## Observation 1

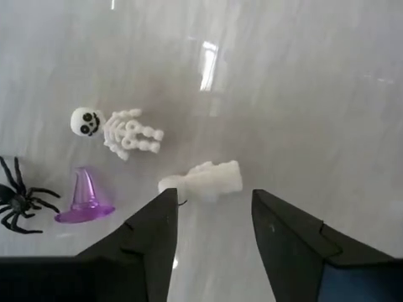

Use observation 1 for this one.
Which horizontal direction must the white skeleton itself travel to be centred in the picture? right
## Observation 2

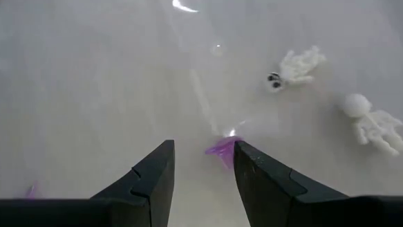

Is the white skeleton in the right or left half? right
